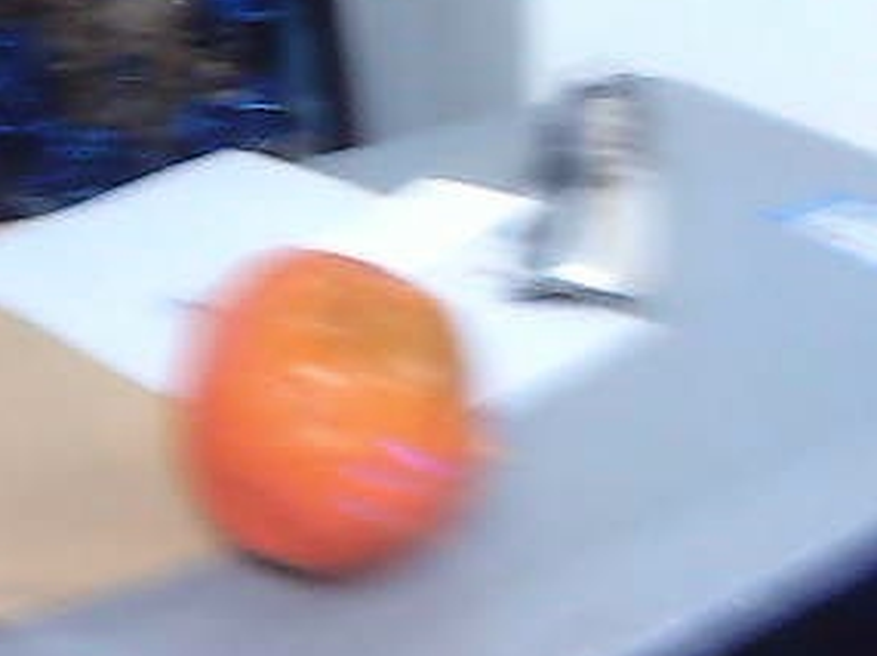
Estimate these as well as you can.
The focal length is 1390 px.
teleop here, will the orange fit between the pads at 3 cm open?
Nope.
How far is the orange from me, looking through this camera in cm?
Roughly 31.4 cm from the viewpoint.
